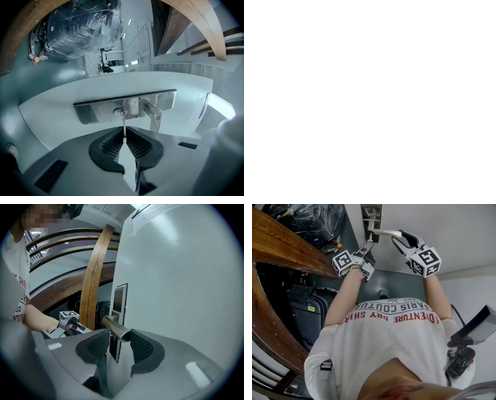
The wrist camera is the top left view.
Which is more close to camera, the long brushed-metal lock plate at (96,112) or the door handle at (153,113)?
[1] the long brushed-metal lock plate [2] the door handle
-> 2
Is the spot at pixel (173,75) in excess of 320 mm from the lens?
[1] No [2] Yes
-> 1
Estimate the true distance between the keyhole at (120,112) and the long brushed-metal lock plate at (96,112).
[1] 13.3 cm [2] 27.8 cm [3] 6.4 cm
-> 3
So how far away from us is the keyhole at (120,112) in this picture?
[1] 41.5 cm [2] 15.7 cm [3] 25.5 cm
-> 2
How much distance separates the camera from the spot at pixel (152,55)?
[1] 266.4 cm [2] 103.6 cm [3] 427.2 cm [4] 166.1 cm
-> 4
